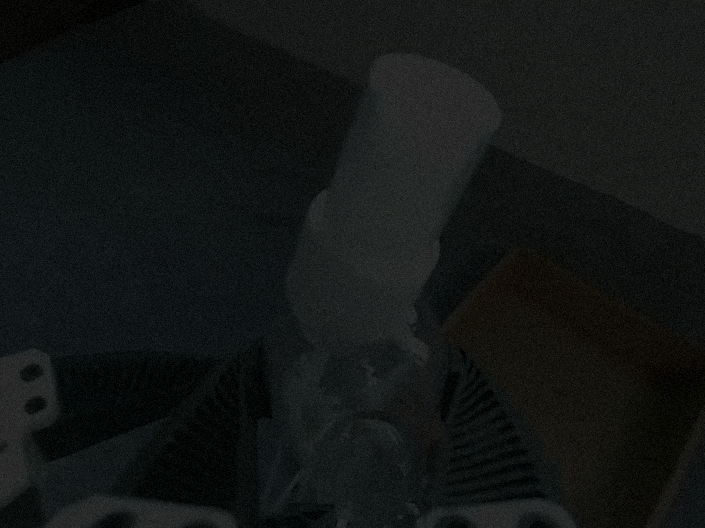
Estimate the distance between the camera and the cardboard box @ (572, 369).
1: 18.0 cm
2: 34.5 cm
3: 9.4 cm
2
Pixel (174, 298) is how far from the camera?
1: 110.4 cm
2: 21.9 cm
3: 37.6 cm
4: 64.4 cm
3
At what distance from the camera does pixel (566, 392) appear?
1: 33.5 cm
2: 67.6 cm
1
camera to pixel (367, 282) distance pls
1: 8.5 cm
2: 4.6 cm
1
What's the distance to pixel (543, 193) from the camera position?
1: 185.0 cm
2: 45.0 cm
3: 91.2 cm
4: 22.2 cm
2
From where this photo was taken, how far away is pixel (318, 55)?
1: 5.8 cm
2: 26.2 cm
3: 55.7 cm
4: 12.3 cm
3
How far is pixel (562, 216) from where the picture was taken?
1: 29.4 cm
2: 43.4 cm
2
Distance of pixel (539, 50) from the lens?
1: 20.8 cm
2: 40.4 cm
2
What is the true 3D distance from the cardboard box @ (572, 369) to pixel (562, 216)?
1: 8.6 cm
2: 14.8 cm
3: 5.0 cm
2
